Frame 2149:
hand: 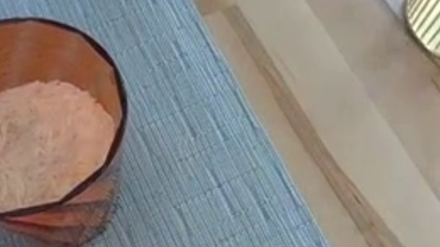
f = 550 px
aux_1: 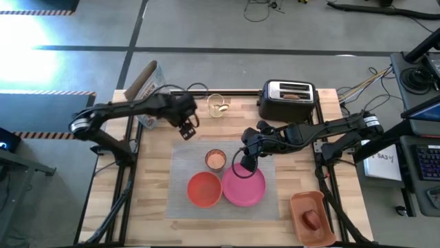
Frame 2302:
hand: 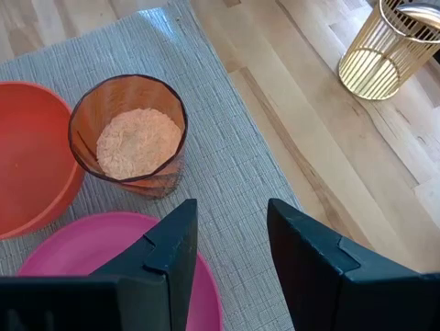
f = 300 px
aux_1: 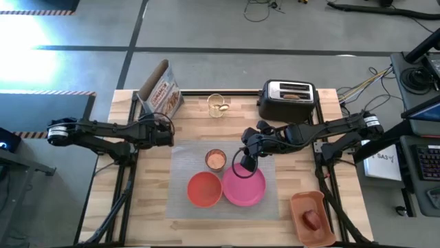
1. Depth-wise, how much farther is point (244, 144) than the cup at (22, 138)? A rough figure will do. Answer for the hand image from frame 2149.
Compared with the cup at (22, 138), point (244, 144) is farther from the lens by 9 cm.
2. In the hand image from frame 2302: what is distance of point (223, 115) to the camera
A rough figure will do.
The range from the camera to point (223, 115) is 35 cm.
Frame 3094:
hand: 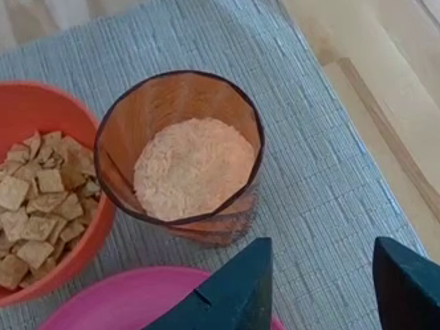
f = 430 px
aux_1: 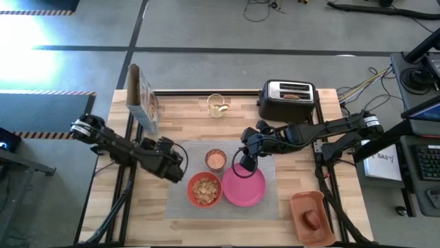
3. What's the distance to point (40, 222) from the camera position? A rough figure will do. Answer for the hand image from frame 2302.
The estimated depth of point (40, 222) from the camera is 24 cm.
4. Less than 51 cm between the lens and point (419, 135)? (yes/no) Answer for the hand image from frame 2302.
Yes
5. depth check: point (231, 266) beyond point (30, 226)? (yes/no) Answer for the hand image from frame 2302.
Yes
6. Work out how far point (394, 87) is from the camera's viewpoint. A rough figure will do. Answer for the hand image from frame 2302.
From the lens, point (394, 87) is about 35 cm away.
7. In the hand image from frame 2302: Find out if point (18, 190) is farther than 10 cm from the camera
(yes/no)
Yes
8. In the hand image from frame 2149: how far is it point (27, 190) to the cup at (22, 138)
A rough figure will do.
The distance from point (27, 190) to the cup at (22, 138) is 3 cm.
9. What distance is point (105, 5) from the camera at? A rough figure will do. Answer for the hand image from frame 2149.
The distance between the lens and point (105, 5) is 38 cm.
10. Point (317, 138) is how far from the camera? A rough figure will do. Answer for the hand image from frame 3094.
The depth of point (317, 138) is 35 cm.
